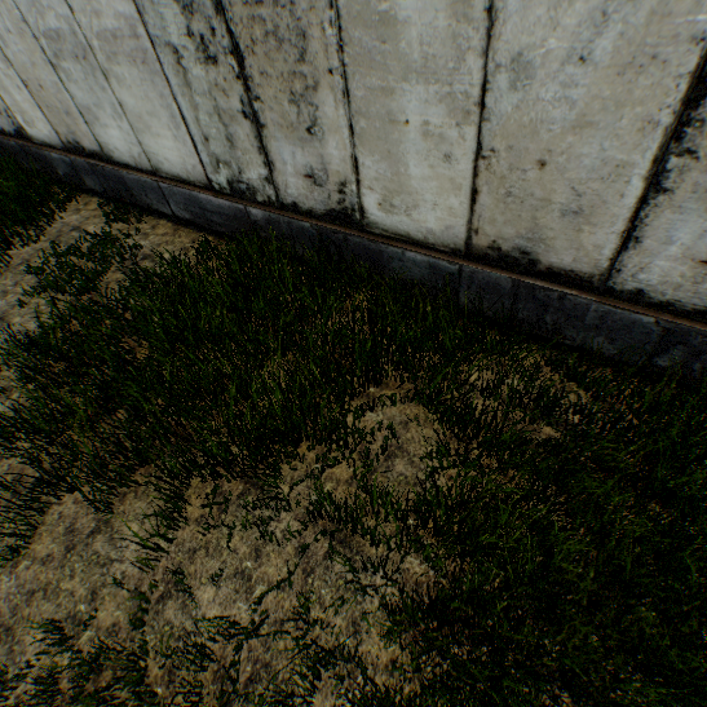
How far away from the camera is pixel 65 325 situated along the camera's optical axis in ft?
18.4

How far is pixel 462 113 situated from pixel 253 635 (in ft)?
14.1

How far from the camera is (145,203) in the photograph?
7.05 metres

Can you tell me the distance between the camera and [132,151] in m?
6.21

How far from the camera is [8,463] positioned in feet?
14.3

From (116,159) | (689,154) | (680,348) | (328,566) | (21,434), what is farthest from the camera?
(116,159)

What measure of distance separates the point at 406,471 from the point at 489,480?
79 cm

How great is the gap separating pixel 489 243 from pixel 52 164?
335 inches

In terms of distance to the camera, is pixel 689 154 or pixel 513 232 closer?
pixel 689 154

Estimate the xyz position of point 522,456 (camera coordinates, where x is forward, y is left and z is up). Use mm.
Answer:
(3483, -1434, -881)

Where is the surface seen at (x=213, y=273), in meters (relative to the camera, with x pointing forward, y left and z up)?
(5.54, 1.86, 1.06)

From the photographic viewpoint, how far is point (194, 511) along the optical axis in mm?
3766

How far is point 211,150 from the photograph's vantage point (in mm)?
5205

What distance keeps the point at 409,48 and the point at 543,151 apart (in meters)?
1.26

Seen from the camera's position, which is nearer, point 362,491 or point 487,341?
point 362,491

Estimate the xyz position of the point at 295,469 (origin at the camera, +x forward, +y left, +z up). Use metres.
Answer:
(3.77, 0.54, -1.08)

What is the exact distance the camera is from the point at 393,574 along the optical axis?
306 centimetres

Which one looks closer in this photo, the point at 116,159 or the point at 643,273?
the point at 643,273

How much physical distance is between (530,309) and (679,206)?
4.81 ft

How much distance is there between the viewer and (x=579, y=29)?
2.56 meters

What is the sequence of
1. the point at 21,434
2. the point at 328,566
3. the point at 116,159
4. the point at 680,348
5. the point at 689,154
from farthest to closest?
the point at 116,159
the point at 21,434
the point at 680,348
the point at 328,566
the point at 689,154

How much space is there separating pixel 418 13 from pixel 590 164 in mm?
1604

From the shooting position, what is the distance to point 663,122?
2.64 metres
